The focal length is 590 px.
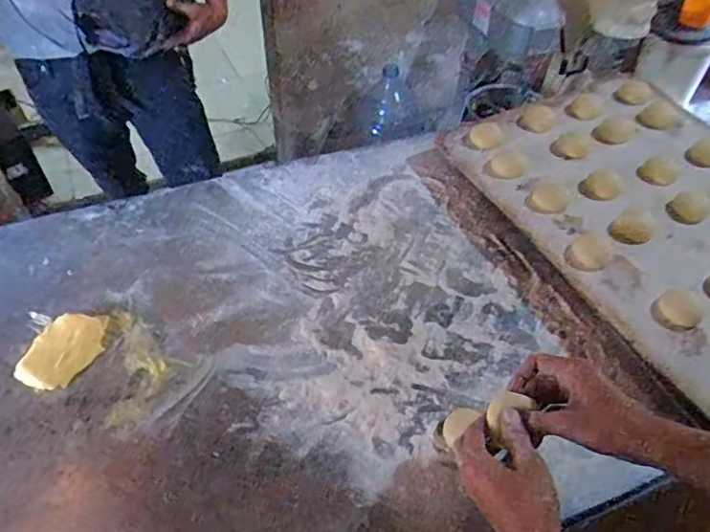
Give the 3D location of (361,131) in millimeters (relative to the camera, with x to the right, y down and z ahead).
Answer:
(24, -514, 2241)

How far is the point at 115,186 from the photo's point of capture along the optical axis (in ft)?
5.029

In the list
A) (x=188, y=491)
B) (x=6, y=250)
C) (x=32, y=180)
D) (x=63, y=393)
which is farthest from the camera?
(x=32, y=180)

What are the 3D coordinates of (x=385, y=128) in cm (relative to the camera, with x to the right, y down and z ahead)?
(11.0, -50.1, 213.7)

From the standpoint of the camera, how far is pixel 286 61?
82.83 inches

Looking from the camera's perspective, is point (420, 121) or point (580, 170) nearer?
point (580, 170)

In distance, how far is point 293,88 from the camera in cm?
215.2

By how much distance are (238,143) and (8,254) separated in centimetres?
170.2

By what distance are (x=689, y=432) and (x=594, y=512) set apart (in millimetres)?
135

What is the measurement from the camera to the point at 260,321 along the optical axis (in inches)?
29.07

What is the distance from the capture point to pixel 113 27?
1.226 m

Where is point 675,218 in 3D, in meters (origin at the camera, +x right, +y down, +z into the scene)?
(0.451, -0.067, 0.825)

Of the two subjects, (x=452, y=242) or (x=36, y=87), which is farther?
(x=36, y=87)

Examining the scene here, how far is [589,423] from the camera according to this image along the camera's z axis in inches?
21.27

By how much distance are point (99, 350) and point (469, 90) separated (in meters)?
1.766

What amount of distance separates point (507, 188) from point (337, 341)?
355 millimetres

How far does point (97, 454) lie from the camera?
610 mm

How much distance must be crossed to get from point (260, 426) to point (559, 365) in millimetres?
321

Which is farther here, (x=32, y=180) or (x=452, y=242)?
(x=32, y=180)

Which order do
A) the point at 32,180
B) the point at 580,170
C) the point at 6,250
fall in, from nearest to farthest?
the point at 6,250 → the point at 580,170 → the point at 32,180

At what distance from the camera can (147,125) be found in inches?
56.52

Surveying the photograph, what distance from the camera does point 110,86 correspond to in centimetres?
132.3

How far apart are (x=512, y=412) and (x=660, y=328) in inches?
10.72
